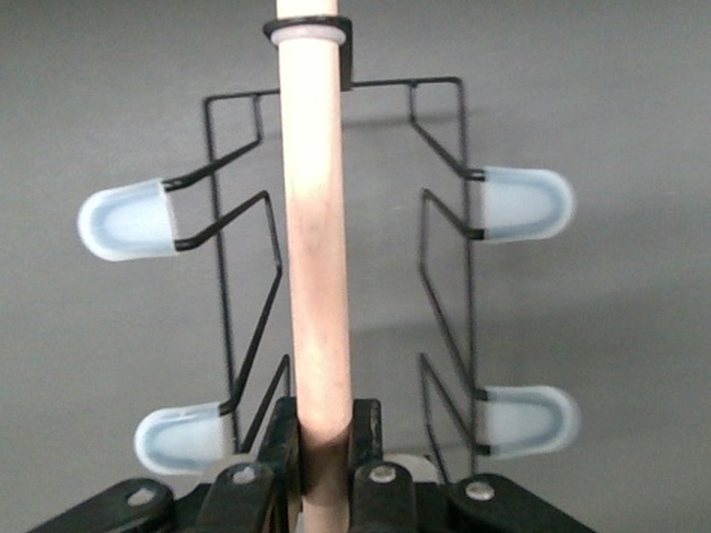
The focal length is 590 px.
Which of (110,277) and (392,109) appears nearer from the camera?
(392,109)

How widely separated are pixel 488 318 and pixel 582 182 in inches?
4.32

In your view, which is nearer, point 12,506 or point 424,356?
point 424,356

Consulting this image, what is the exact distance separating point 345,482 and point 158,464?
57mm

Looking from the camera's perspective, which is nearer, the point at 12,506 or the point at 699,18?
the point at 699,18

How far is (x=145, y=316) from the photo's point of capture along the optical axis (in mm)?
408

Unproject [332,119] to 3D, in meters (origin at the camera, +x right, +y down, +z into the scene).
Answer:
(-0.005, -0.034, 0.134)

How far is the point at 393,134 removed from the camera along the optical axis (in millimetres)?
382

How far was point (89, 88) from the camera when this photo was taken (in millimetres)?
385

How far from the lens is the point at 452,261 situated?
15.47 inches

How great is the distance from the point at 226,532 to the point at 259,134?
316 mm

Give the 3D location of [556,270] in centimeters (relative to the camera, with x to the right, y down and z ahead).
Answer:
(13.5, 0.2, 39.1)

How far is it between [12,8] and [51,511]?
351 millimetres

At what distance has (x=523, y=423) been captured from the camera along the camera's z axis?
0.164 metres

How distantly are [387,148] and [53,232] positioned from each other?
9.28 inches

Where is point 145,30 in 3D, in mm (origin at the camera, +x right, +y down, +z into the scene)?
(-138, -156, 378)

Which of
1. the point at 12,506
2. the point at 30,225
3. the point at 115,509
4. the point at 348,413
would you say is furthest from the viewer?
the point at 12,506

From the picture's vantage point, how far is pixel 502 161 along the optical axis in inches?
15.03

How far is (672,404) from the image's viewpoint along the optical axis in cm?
40.2

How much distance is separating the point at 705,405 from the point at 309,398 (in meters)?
0.367

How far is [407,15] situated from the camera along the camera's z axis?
37.0 centimetres

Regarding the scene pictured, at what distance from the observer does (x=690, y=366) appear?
397mm

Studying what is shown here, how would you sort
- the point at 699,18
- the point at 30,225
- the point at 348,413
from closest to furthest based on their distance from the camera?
1. the point at 348,413
2. the point at 699,18
3. the point at 30,225
